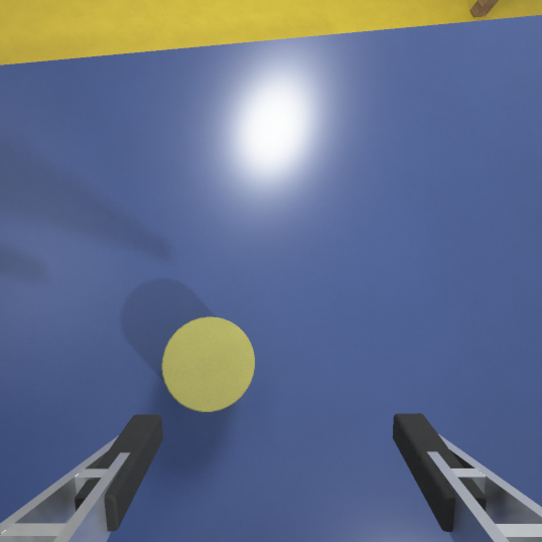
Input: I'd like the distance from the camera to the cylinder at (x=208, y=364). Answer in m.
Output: Approximately 0.158 meters
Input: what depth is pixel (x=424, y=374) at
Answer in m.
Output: Approximately 0.216 meters
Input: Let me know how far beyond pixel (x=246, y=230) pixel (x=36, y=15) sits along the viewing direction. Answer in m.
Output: Approximately 0.783 meters
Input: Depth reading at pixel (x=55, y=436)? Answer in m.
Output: Approximately 0.162 meters
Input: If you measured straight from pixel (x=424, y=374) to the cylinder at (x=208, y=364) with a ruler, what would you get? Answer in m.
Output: Approximately 0.142 meters
